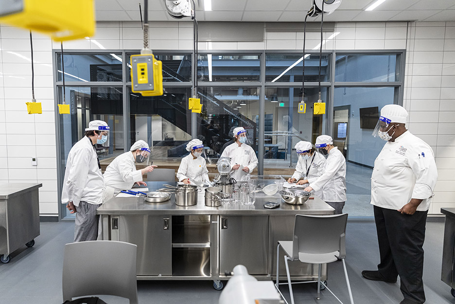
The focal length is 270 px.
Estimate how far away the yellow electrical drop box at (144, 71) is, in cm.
114.2
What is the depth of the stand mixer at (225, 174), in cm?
285.2
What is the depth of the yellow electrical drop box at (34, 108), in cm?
310.9
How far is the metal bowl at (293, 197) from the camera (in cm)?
257.2
